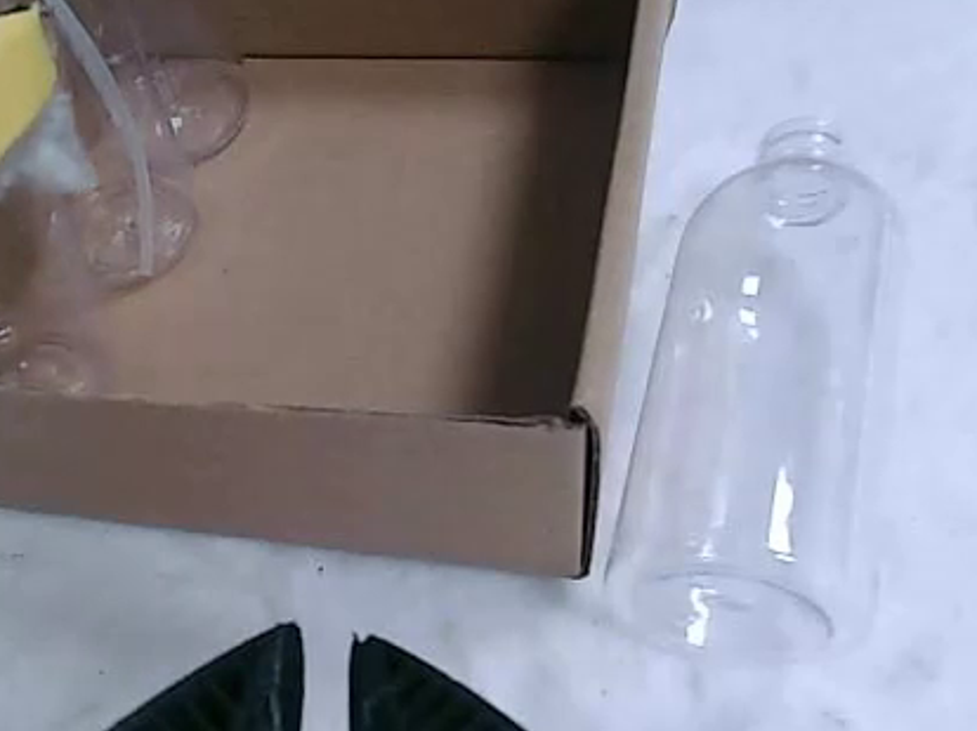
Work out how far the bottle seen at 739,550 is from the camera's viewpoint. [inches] 8.3 in.
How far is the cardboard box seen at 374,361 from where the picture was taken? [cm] 24.8 cm.
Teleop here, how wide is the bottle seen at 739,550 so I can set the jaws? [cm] 4.6 cm.
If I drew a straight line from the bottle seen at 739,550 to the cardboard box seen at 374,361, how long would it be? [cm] 9.2 cm.
